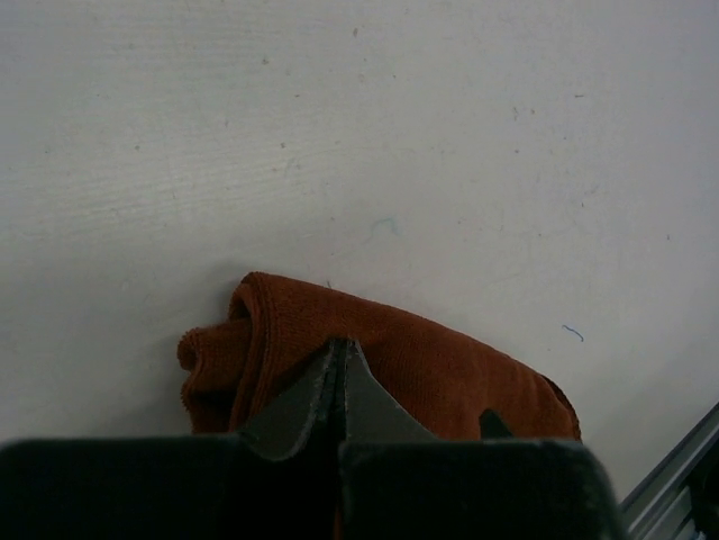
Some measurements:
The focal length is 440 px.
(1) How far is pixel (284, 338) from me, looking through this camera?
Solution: 14cm
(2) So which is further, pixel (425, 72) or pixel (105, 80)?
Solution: Pixel (425, 72)
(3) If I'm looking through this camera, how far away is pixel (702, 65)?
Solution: 36cm
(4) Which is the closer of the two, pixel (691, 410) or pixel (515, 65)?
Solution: Pixel (515, 65)
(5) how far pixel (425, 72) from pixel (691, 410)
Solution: 35cm
